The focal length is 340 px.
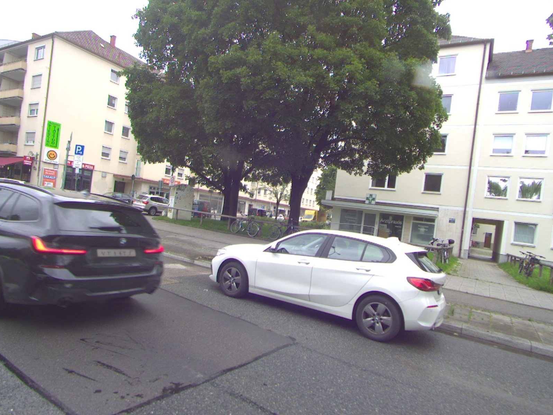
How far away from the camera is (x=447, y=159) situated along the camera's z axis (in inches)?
1009

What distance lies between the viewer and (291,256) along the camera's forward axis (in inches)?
224

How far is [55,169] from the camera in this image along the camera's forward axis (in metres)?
33.8

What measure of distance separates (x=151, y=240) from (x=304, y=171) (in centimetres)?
1419

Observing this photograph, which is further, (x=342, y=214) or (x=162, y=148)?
(x=342, y=214)

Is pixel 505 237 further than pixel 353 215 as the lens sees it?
No

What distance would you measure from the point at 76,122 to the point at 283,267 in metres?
37.1

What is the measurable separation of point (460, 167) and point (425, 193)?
2948 mm

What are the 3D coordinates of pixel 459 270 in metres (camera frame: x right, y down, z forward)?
(7.27, 2.41, 13.40)

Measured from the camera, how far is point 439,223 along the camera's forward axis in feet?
83.9

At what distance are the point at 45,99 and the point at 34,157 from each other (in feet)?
17.8

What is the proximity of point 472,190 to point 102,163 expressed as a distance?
36.2 meters

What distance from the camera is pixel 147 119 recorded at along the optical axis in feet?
54.4

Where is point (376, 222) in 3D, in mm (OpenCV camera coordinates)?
(8280, 1218, 27924)

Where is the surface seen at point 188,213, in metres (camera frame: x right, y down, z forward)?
(-5.37, 0.40, 21.01)

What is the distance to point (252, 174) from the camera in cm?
3120

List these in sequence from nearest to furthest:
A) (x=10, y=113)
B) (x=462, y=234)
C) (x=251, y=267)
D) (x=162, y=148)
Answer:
(x=251, y=267), (x=162, y=148), (x=462, y=234), (x=10, y=113)

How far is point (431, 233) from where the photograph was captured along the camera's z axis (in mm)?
25841

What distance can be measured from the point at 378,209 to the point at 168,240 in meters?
25.0

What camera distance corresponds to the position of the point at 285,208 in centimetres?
7241

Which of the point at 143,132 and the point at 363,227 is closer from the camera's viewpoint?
the point at 143,132

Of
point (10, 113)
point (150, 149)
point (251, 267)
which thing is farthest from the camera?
point (10, 113)

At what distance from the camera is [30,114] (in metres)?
35.0
